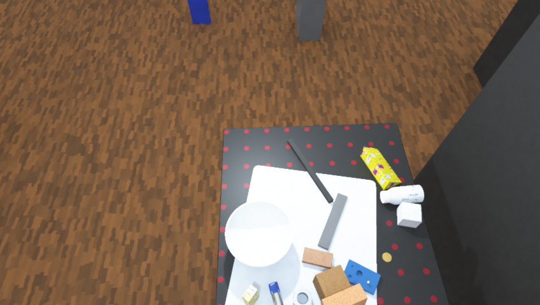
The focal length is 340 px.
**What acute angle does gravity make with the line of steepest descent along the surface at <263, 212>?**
33 degrees

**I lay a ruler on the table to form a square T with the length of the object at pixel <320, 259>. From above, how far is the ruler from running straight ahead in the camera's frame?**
13 degrees

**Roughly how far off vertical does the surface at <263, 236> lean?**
90 degrees

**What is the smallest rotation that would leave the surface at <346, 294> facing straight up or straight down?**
11 degrees

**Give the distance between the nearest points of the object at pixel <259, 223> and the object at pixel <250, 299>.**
0.040 m

